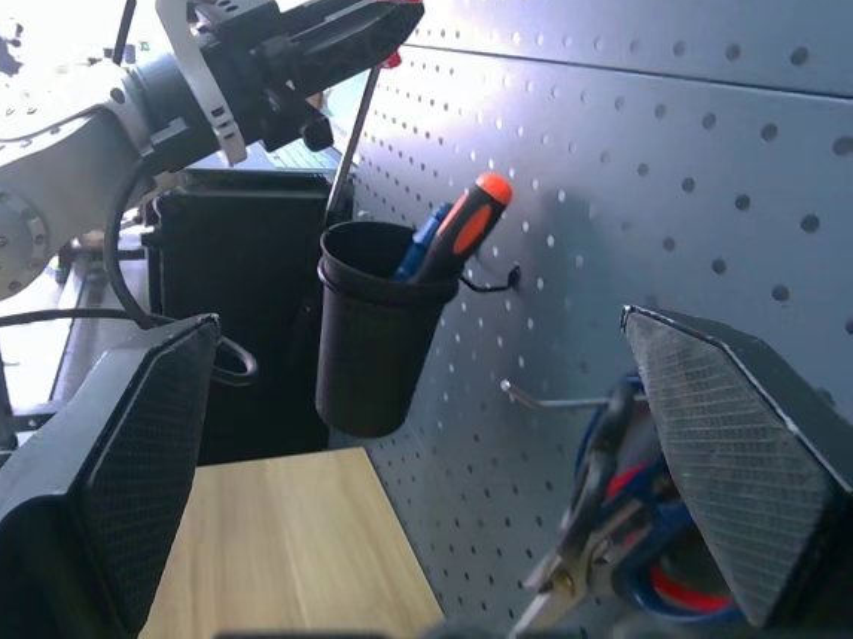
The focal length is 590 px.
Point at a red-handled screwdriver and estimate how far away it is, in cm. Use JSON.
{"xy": [468, 225], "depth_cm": 31.4}
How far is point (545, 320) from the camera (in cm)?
30.8
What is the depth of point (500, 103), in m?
0.348
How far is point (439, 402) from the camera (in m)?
0.431
